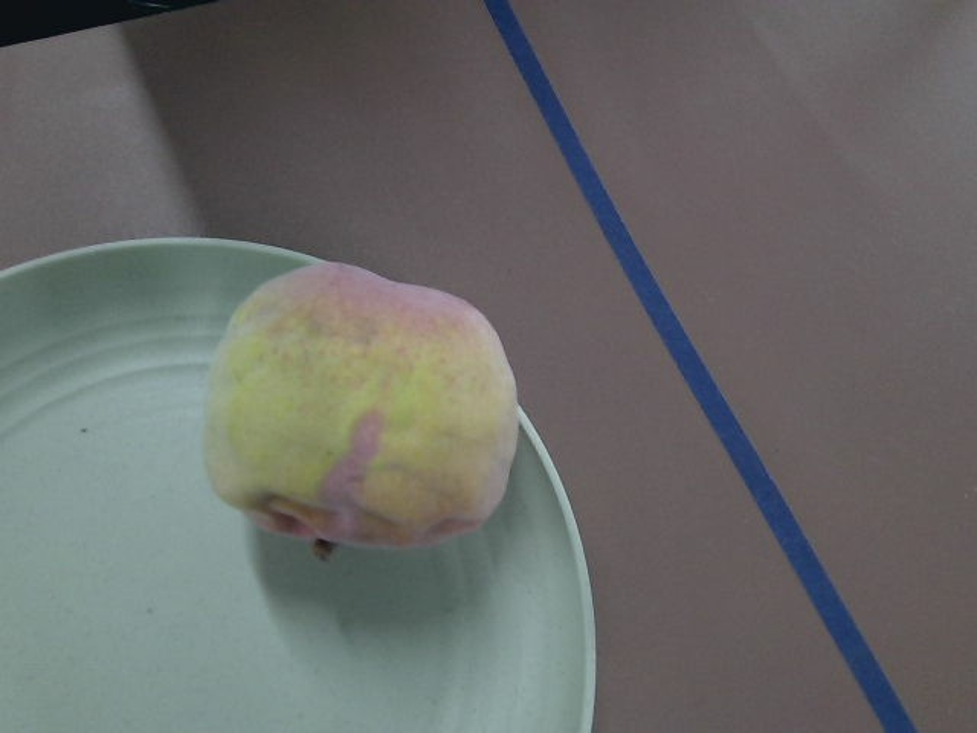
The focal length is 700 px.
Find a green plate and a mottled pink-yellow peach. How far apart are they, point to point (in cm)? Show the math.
Green plate: at (157, 614), depth ≈ 20.1 cm
Mottled pink-yellow peach: at (364, 413), depth ≈ 15.5 cm
Offset in the image plane ≈ 9.1 cm
Depth offset = 20.1 − 15.5 = 4.6 cm
Distance = √(offset in the image plane² + depth offset²) = √(9.1² + 4.6²) = 10.2 cm
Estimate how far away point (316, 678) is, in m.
0.20
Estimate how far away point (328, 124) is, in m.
0.28
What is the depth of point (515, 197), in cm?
27.5
